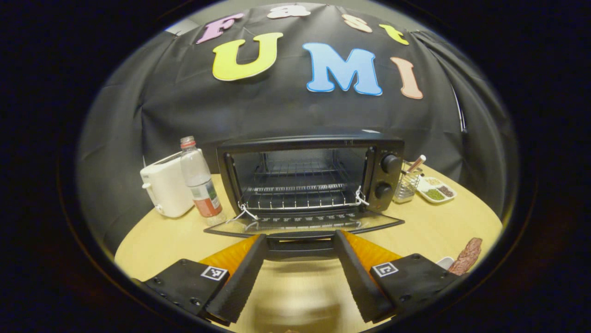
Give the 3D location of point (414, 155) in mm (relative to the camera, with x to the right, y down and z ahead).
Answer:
(637, -90, 598)

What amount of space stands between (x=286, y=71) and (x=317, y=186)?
52.0 centimetres

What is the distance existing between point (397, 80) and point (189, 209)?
108.0 centimetres

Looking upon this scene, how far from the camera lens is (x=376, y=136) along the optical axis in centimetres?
24.4

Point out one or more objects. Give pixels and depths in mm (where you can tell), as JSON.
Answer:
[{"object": "wire basket", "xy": [406, 185]}, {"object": "door handle", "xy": [300, 248], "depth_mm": 143}, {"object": "plastic bottle", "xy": [199, 182], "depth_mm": 253}, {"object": "black electric oven", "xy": [309, 173], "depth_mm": 479}, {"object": "table", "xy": [161, 236]}, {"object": "white toaster", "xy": [164, 187]}]

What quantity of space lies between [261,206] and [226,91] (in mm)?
536

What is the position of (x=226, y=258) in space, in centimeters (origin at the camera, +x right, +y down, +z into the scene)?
(-5.4, 7.7, 8.5)

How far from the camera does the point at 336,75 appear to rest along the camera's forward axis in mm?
483

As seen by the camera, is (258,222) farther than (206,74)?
No

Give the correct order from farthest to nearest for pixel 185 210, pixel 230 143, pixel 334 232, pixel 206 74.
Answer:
pixel 206 74 → pixel 185 210 → pixel 230 143 → pixel 334 232

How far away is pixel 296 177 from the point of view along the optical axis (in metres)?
0.456

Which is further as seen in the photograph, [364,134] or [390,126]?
[390,126]

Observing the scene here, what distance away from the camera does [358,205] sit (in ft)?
0.934

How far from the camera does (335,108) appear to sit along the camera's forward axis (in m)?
0.536

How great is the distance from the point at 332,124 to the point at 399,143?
1.229ft

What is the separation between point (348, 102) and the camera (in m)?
0.524

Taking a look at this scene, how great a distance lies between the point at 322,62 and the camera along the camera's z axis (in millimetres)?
461

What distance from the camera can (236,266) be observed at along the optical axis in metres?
0.076
